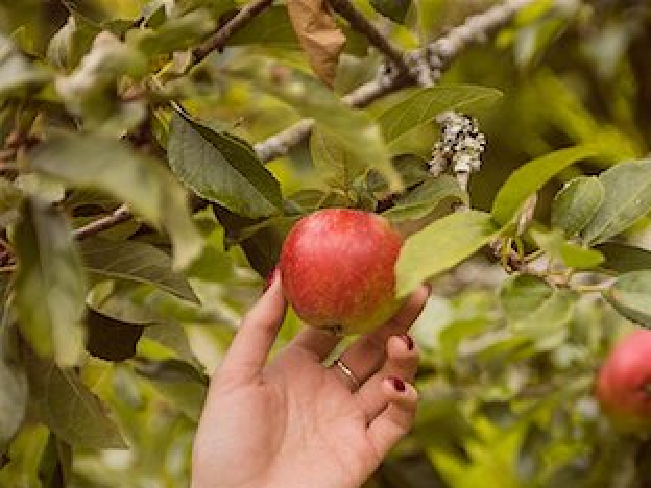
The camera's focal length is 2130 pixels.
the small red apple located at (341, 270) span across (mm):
60
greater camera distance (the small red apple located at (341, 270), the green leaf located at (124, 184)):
small red apple
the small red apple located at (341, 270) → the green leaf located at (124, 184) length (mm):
184
